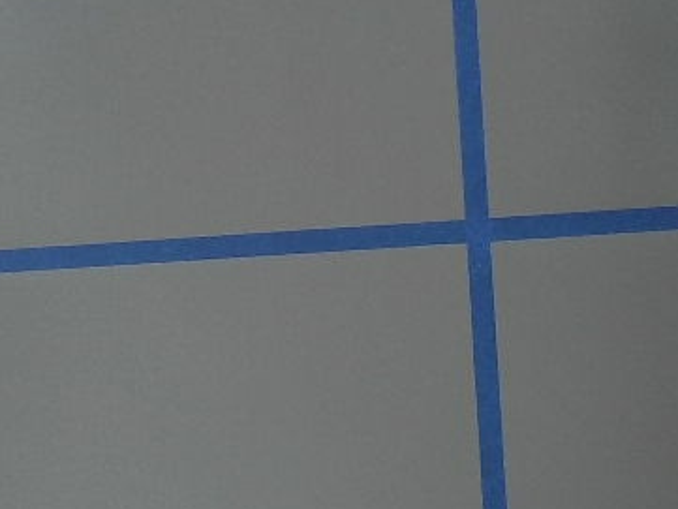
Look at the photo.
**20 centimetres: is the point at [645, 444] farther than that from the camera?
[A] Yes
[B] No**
[A]

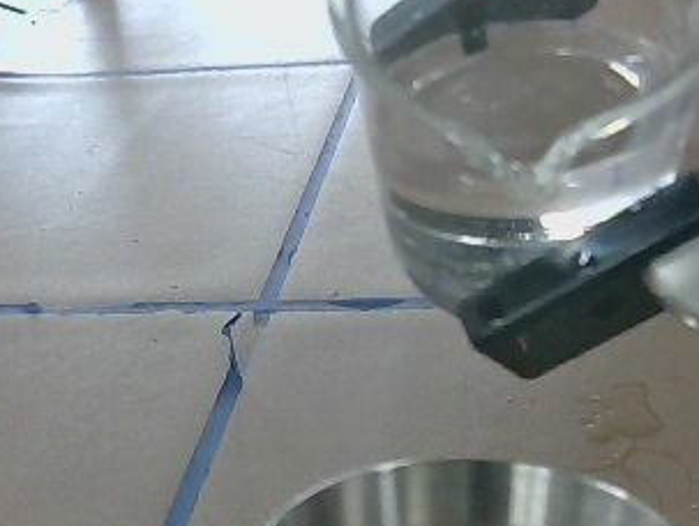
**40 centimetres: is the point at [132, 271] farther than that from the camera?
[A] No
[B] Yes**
[B]

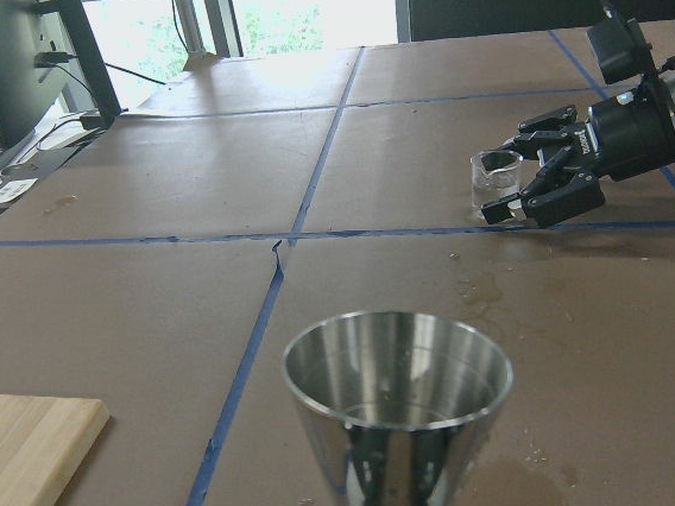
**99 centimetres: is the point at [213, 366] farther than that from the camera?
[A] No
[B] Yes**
[A]

